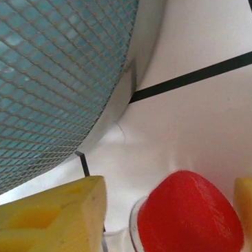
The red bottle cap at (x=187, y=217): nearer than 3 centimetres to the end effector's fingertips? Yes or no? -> Yes.
